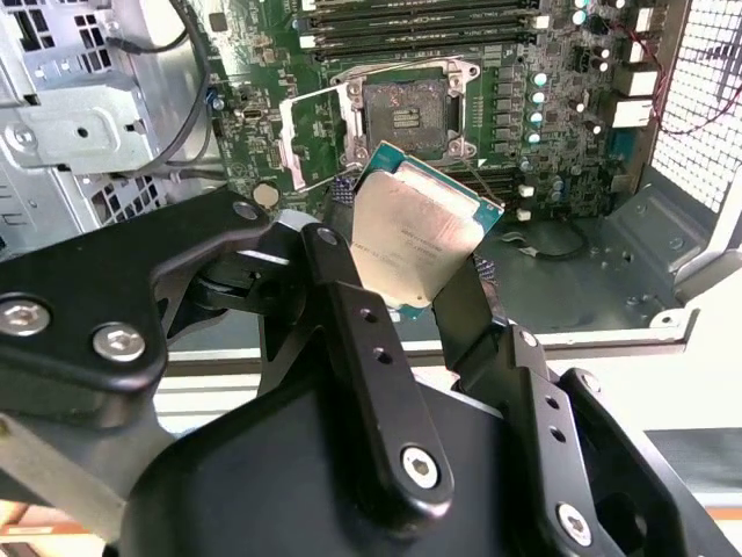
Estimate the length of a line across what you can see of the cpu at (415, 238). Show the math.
True size ~ 4.1 cm
Edge pixels: (353, 203), (461, 265)
Apparent size = sqrt((461 - 353)**2 + (265 - 203)**2) = 125 px
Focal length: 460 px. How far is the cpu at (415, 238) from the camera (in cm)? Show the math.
Distance from the camera = focal length * true size / apparent size = 460 * 4.1 / 125 = 15.1 cm
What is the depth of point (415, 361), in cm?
26.0
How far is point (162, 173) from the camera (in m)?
0.37
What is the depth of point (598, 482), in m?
0.10
